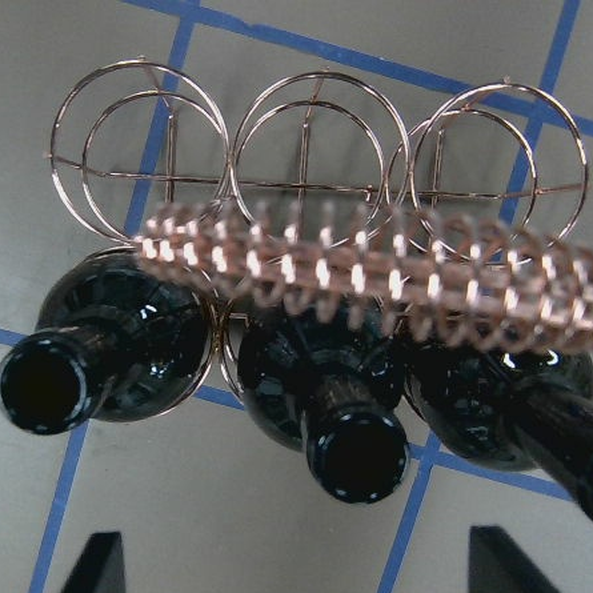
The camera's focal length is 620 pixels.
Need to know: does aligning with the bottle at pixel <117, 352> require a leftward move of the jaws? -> Yes
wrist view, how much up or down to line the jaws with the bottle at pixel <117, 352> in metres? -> Go 0.045 metres up.
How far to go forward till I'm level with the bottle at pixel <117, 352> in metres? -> That'd be 0.044 metres.
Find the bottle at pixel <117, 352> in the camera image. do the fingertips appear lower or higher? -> In the camera image, the fingertips appear lower than the bottle at pixel <117, 352>.
